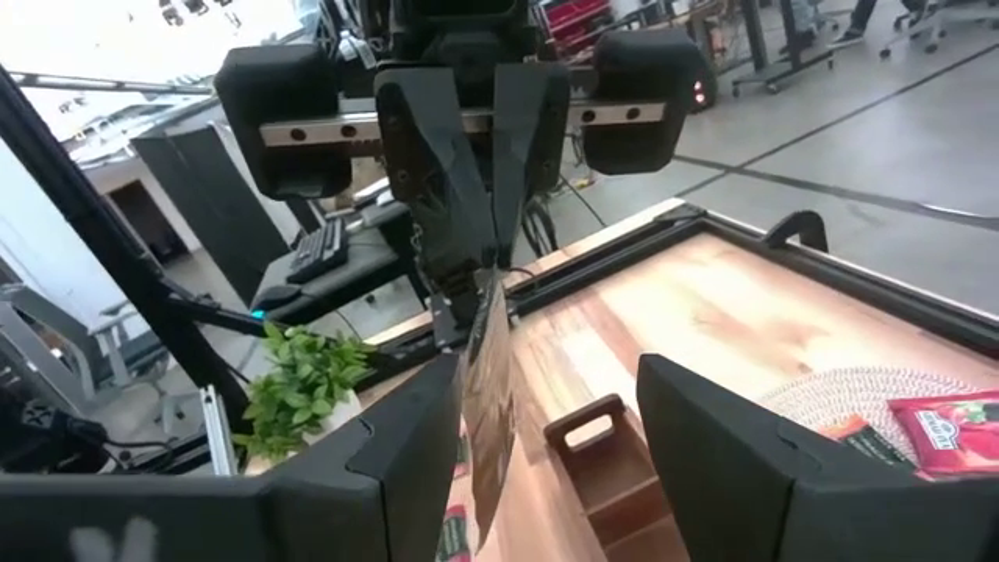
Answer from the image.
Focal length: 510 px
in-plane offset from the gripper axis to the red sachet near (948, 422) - 28.5 centimetres to the right, then 14.8 centimetres down
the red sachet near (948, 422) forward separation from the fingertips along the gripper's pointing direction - 18.5 centimetres
